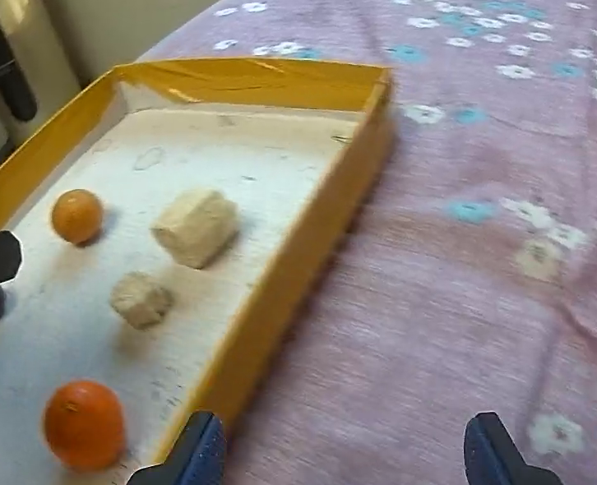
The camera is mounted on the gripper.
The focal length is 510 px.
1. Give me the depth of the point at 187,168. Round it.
12 inches.
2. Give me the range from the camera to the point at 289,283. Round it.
8 inches.
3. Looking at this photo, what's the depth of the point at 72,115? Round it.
14 inches.
